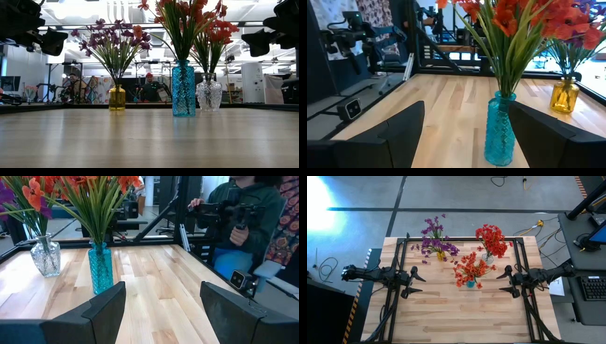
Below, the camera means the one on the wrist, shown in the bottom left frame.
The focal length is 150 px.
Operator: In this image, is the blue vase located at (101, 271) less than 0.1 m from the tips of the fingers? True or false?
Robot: False
